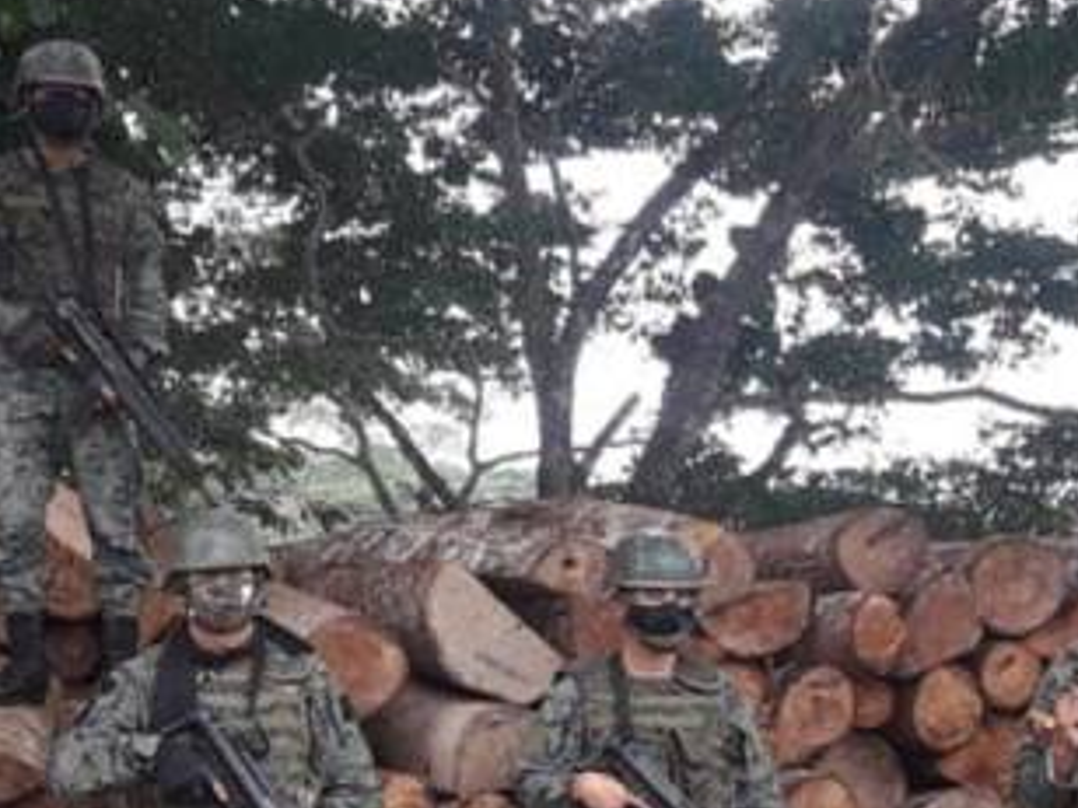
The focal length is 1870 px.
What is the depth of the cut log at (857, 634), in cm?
607.0
